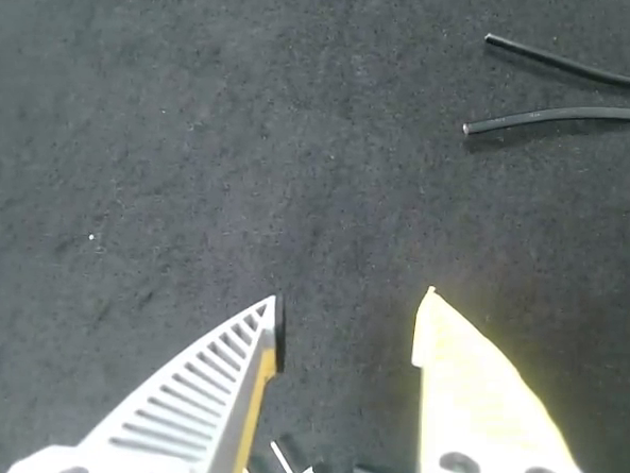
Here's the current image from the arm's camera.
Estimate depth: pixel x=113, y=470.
73 mm
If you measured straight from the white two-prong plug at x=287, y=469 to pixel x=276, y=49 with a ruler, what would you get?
172 mm
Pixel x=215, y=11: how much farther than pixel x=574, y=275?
36 mm
